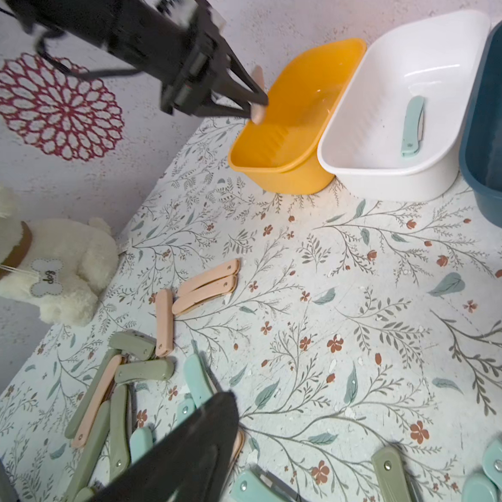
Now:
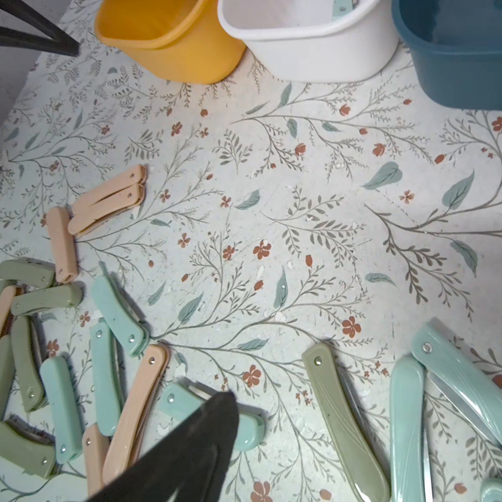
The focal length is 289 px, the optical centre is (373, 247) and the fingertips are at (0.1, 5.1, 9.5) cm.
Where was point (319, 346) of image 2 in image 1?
[388, 449]
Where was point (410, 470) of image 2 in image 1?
out of view
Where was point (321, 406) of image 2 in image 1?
out of view
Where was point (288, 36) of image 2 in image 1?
[373, 174]
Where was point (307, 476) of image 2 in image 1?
out of view
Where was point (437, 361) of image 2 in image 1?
out of view
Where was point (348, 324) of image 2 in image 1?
[416, 429]
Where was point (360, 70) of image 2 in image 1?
[425, 194]
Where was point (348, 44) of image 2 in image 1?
[419, 179]
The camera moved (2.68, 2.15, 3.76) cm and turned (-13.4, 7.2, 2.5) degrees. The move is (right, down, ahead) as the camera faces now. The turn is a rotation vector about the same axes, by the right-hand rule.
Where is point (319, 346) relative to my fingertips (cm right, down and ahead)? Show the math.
In image 1: (388, 449)
Lens distortion: small
Without the rotation = (388, 449) rotated by (13.4, -7.2, -2.5) degrees = (358, 361)
Parallax in x = 358 - 319 = 39 px
Pixels from centre = 358 - 373 = -15 px
Depth = (focal length * move right - pixels from centre * move ahead) / parallax = (289 * 2.68 - (-15) * 3.76) / 39 = (774.52 - (-56.4)) / 39 = 830.92 / 39 = 21.3 cm
Right of the camera ~ -4.0 cm
Down from the camera ~ 6.8 cm
From the fingertips = (right, down, depth) - fingertips = (-4.0, 6.8, 21.3) - (0.1, 5.1, 9.5) = (-4.1, 1.7, 11.8) cm
Between the fingers? no
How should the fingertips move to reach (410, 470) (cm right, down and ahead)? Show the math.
In image 1: out of view, so can't triangulate
Depth by eye ~ 17.6 cm
Right of the camera ~ 2.3 cm
Down from the camera ~ 12.7 cm
From the fingertips = (right, down, depth) - fingertips = (2.3, 12.7, 17.6) - (0.1, 5.1, 9.5) = (2.2, 7.6, 8.1) cm
Between the fingers? no
